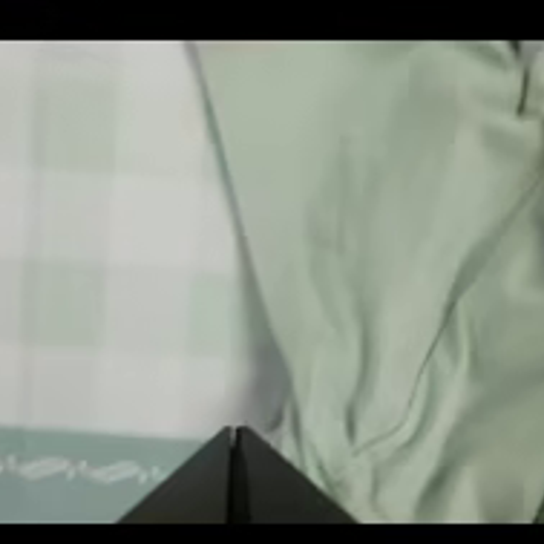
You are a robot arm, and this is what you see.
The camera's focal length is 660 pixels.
Measured from the camera, is pixel column 148, row 505 farther than pixel column 433, row 346?
(A) No (B) Yes
-> A
What is the depth value of pixel column 404, row 407?
(A) 21 centimetres (B) 34 centimetres (C) 56 centimetres
-> B
For this image, is pixel column 341, row 188 less than 69 centimetres away from the camera?
(A) Yes (B) No
-> A
Could you work out the distance between pixel column 179, row 110 and pixel column 433, row 346?
(A) 17 centimetres (B) 9 centimetres
-> A
Camera distance of pixel column 502, row 82?
(A) 7 centimetres (B) 15 centimetres (C) 33 centimetres (D) 70 centimetres
-> C
Estimate the true distance between pixel column 341, row 188 and pixel column 148, row 505.
(A) 48 centimetres (B) 10 centimetres (C) 22 centimetres (D) 5 centimetres
-> C
What's the distance to pixel column 179, row 110 from the camera position?
(A) 45 centimetres (B) 32 centimetres
-> B
